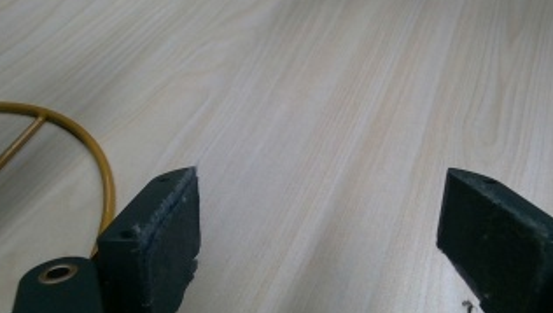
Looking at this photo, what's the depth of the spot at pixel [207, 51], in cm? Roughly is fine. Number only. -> 25
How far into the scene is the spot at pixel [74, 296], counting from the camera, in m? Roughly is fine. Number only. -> 0.06
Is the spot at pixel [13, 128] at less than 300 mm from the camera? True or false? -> True.
